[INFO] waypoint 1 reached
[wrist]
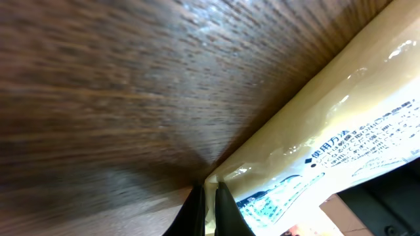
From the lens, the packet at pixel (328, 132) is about 8.6 centimetres away.
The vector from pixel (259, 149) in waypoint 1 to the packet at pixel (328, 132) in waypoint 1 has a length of 2.8 centimetres.
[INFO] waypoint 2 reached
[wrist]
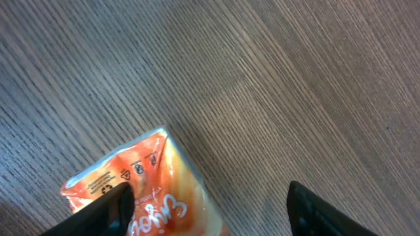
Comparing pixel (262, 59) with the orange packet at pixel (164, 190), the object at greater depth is pixel (262, 59).
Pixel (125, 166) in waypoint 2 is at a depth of 9.0 centimetres.
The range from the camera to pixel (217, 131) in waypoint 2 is 12.7 centimetres.
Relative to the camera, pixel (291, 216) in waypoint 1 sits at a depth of 12.3 centimetres.
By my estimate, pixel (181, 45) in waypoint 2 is 12.2 centimetres from the camera.
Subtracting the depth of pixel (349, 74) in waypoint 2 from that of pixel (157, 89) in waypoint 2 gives -3.0 centimetres.
